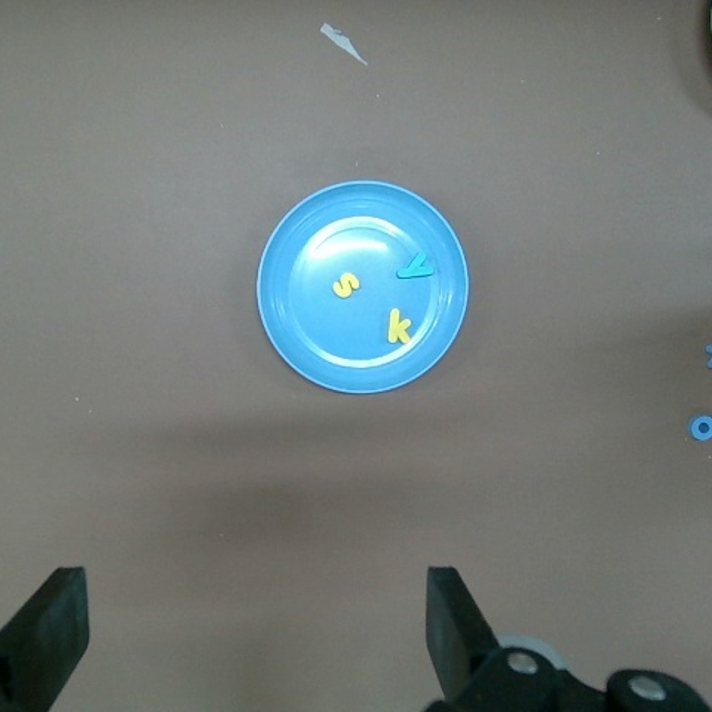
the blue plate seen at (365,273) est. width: 0.197 m.
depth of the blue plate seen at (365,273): 0.551 m.
